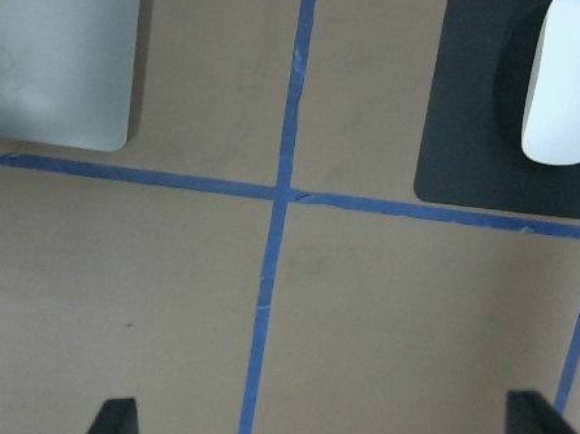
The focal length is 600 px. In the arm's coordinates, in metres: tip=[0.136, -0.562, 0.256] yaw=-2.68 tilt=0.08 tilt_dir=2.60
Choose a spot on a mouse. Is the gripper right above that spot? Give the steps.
Mouse: at (578, 70)
Spot straight below the gripper: (274, 214)
Gap right in the picture ≈ 0.194 m
Gap up in the picture ≈ 0.094 m
Picture right, in the arm's axes = (cos(yaw), sin(yaw)) = (cos(-2.68), sin(-2.68)) = (-0.895, -0.445)
Picture up, in the arm's axes = (-sin(yaw), cos(yaw)) = (0.445, -0.895)
Move = gap right · picture right + gap up · picture up = 0.194 · (-0.895, -0.445) + 0.094 · (0.445, -0.895) = (-0.132, -0.170) m
New position = tip + move = (0.136, -0.562) + (-0.132, -0.170) = (0.004, -0.732) m
Distance to move = √((-0.132)² + (-0.170)²) = 0.215 m
Lined up (within 0.02 m)? 0.215 ≥ 0.02, so no
